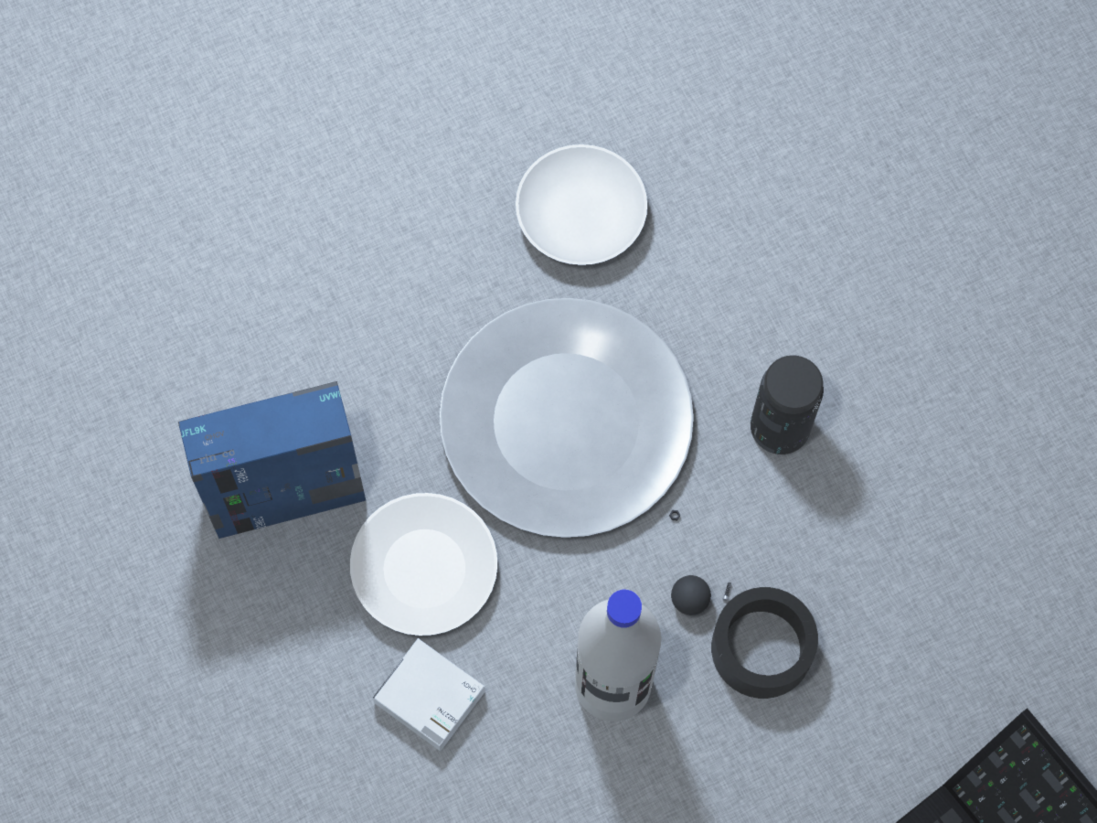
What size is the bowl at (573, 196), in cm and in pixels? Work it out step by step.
Physical size ≈ 13.5 cm
Opposite edges: (537, 160), (625, 248)
Size in pixels = √((625 − 537)² + (248 − 160)²) = 124 px
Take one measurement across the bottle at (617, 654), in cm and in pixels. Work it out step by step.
Physical size ≈ 7.4 cm
Opposite edges: (577, 651), (658, 659)
Size in pixels = √((658 − 577)² + (659 − 651)²) = 81 px
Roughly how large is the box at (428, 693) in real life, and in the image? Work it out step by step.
Physical size ≈ 8.4 cm
Opposite edges: (395, 669), (464, 719)
Size in pixels = √((464 − 395)² + (719 − 669)²) = 85 px
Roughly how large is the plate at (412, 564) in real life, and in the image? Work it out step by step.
Physical size ≈ 14.6 cm
Opposite edges: (350, 564), (496, 564)
Size in pixels = 496 − 350 = 146 px
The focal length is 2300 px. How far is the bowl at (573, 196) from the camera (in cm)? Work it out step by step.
Distance from the camera = focal length × physical size / size in pixels = 2300 × 13.5 / 124 = 250.4 cm
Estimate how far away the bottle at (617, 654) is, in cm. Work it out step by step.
Distance from the camera = focal length × physical size / size in pixels = 2300 × 7.4 / 81 = 210.1 cm
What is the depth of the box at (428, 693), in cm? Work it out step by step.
Distance from the camera = focal length × physical size / size in pixels = 2300 × 8.4 / 85 = 227.3 cm
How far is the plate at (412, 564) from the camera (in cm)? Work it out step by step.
Distance from the camera = focal length × physical size / size in pixels = 2300 × 14.6 / 146 = 230.0 cm
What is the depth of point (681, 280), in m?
2.43
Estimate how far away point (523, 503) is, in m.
2.33
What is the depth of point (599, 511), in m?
2.33
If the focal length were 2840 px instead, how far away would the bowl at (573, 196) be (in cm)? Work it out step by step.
Distance from the camera = focal length × physical size / size in pixels = 2840 × 13.5 / 124 = 309.2 cm
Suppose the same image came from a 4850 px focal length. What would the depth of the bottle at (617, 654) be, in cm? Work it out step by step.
Distance from the camera = focal length × physical size / size in pixels = 4850 × 7.4 / 81 = 443.1 cm
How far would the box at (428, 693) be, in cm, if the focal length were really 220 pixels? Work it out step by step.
Distance from the camera = focal length × physical size / size in pixels = 220 × 8.4 / 85 = 21.7 cm
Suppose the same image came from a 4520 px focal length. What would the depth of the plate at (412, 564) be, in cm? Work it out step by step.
Distance from the camera = focal length × physical size / size in pixels = 4520 × 14.6 / 146 = 452.0 cm
